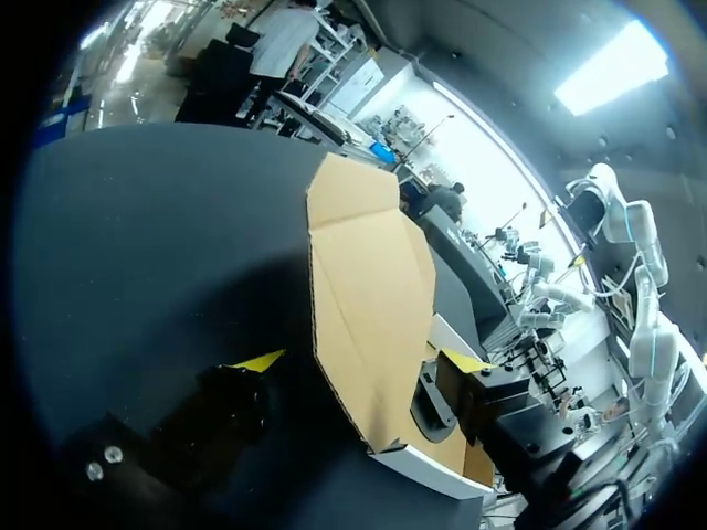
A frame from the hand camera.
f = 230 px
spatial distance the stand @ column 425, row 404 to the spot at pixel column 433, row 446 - 0.050 m
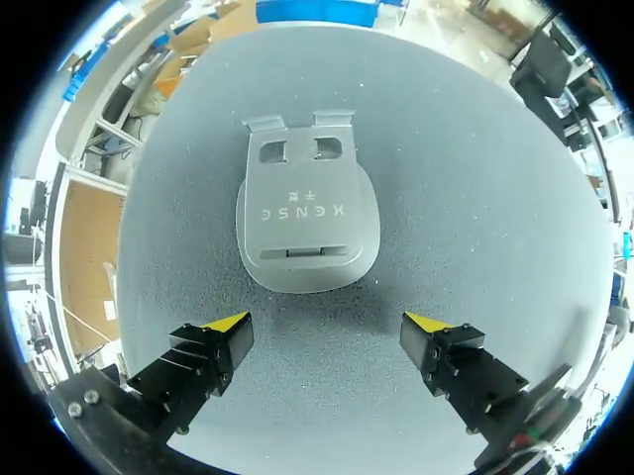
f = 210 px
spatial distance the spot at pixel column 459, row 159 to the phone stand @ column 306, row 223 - 0.125 m
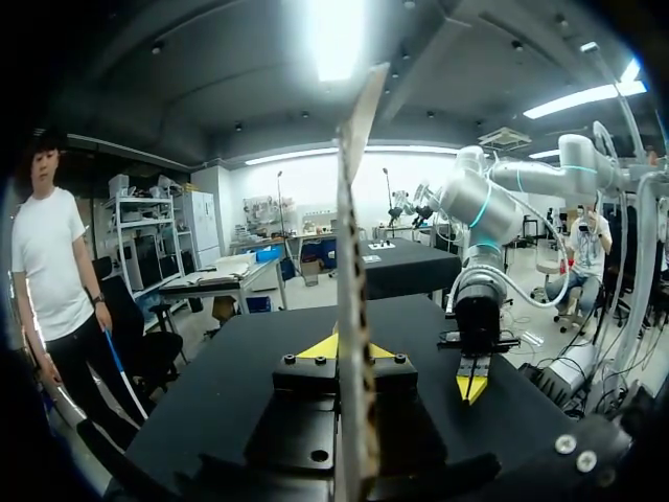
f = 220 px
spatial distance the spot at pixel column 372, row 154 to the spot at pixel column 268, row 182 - 2.423 m
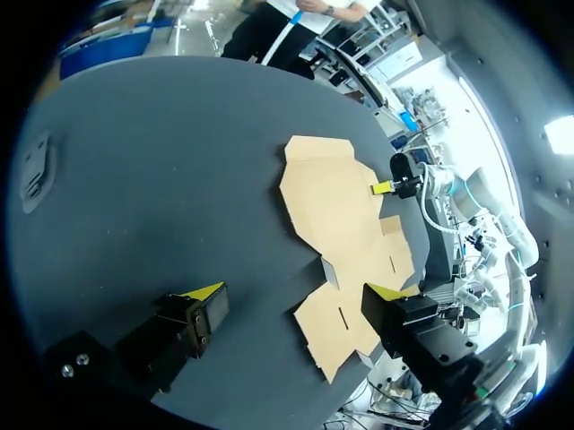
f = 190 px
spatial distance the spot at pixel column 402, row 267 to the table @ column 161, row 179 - 0.513 m
